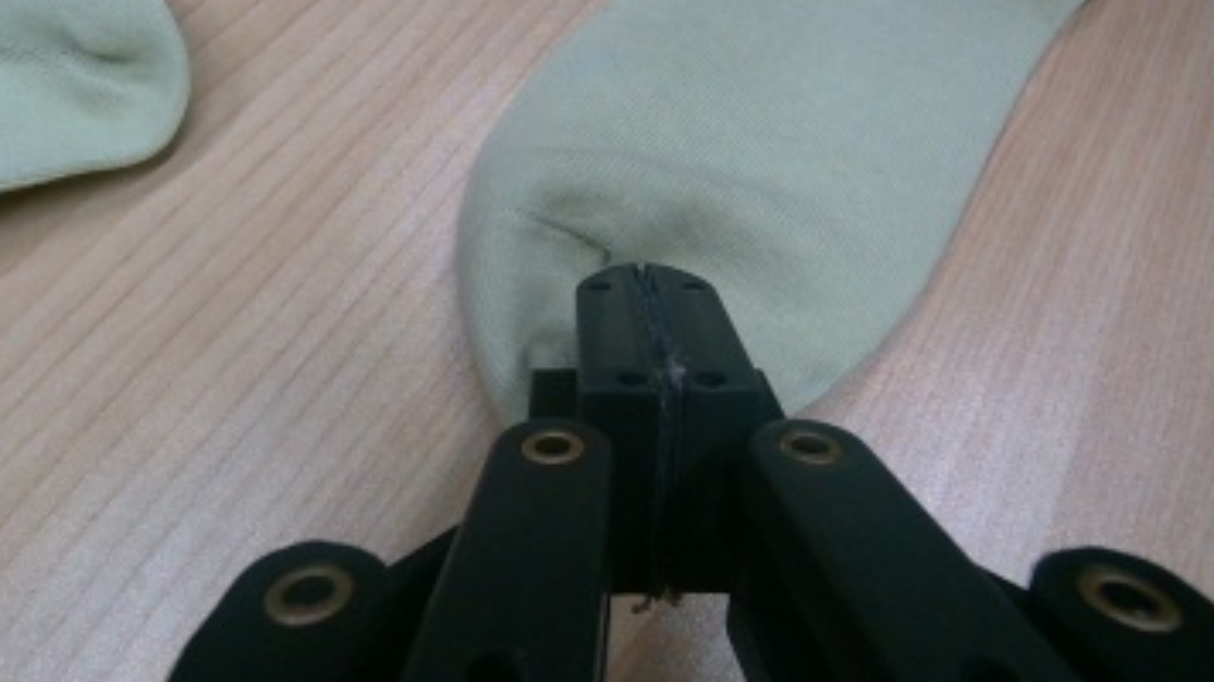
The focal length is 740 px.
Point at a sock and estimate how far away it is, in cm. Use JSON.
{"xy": [741, 141], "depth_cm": 11.9}
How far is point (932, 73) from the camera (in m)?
0.14
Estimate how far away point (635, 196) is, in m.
0.11
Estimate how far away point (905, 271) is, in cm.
12.1
